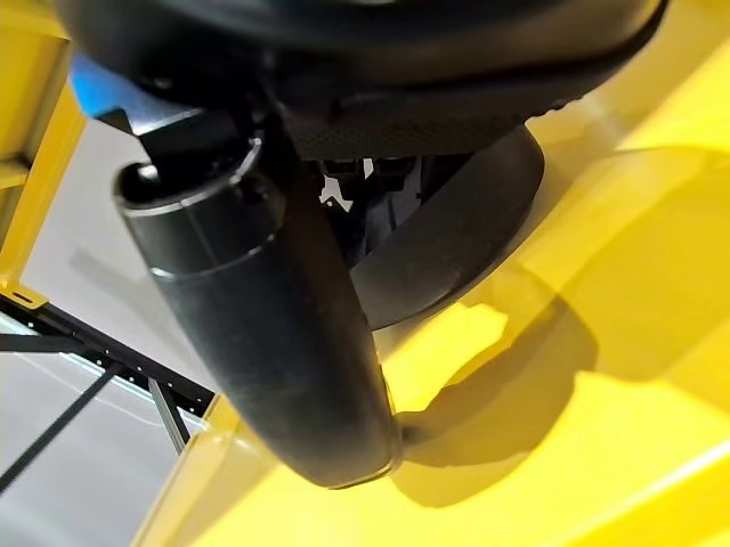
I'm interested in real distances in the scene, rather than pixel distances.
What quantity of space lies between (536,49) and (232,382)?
0.229ft

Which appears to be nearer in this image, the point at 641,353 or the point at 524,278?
the point at 641,353

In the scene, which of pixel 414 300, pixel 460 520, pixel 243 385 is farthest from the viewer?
pixel 414 300

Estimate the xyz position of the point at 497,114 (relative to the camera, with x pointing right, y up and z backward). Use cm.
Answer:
(2.1, 2.6, -5.3)

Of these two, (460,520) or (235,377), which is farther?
(460,520)

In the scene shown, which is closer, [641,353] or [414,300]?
[641,353]

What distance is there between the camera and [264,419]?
0.226 feet

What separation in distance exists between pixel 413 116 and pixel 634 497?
3.16 inches

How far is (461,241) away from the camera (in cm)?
12.0

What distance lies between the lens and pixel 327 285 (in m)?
0.062

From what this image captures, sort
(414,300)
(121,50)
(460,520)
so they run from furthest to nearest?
(414,300)
(460,520)
(121,50)

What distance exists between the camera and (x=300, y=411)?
0.069 m

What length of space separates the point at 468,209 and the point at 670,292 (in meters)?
0.059

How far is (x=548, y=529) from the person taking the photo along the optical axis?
0.073 meters

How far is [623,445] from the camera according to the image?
2.79 inches

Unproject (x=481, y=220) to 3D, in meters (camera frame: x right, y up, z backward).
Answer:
(0.041, 0.022, -0.120)

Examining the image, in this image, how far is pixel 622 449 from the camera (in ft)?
0.231

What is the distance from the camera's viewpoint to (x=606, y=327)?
87mm

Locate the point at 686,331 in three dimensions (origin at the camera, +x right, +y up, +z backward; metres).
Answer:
(0.069, -0.011, -0.074)

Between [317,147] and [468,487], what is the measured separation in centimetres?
9.1

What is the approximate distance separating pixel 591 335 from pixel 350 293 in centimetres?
6.6

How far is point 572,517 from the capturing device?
0.232ft

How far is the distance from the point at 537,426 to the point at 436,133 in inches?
2.93
